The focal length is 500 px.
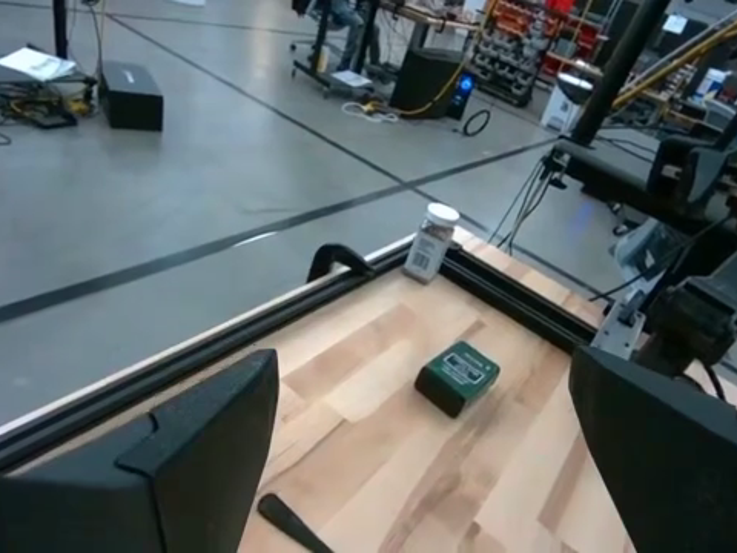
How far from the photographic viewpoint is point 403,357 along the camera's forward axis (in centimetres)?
56.9

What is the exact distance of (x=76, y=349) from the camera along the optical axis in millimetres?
1535

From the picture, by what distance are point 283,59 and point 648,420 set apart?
5612 millimetres

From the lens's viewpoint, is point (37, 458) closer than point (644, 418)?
No

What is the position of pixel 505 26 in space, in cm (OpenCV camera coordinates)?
(158.9, -288.2, 569.9)

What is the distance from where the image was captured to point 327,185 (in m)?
2.996

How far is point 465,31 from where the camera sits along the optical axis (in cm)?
525.6

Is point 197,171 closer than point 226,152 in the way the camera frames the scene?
Yes

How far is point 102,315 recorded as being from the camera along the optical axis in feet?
5.506

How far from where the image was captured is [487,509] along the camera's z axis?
43.1cm

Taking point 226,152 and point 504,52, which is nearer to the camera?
point 226,152

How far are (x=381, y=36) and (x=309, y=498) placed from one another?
5513 mm

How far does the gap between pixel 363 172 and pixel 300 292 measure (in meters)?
2.798

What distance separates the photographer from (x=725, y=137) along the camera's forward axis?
3.010ft

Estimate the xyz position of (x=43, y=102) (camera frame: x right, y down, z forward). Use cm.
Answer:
(-182.3, -97.9, 281.8)

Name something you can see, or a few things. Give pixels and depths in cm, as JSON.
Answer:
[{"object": "wooden table", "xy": [376, 386], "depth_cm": 52.1}, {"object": "white bottle", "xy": [426, 243], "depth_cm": 68.6}, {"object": "small green box", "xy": [456, 378], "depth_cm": 51.6}, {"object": "black rail", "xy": [178, 369], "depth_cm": 45.2}]

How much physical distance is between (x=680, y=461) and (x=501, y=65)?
21.448ft

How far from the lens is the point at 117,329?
164.4 centimetres
